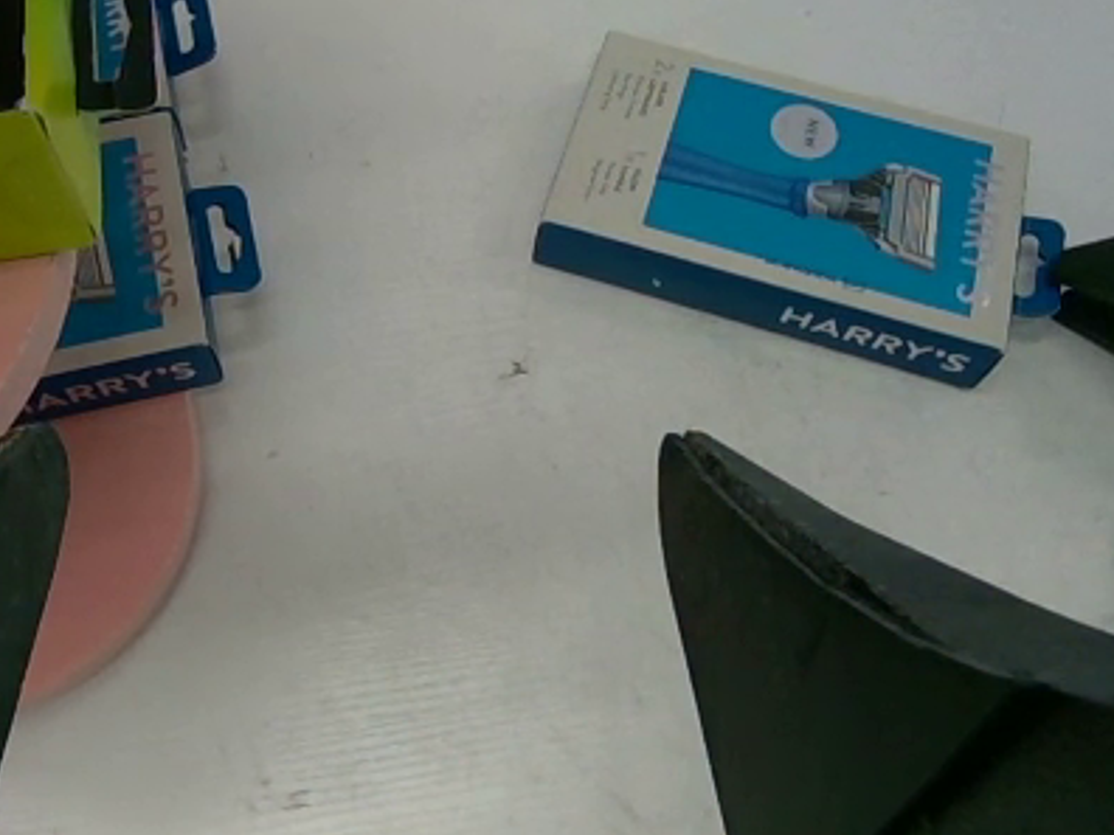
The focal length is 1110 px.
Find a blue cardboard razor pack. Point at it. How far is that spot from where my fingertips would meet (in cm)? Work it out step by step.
Where the fingertips would meet: at (364, 449), depth: about 14.9 cm
Blue cardboard razor pack: at (848, 223), depth: about 45.4 cm
Forward = object depth - fingertip depth = 45.4 - 14.9 = 30.5 cm
Right of the fingertips: about 18.8 cm
Down from the fingertips: about -5.8 cm
Total distance = sqrt(forward^2 + right^2 + down^2) = sqrt(30.5^2 + 18.8^2 + (-5.8)^2) = 36.3 cm
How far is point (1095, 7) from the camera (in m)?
0.550
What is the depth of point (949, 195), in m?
0.459
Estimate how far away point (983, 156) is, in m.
0.468
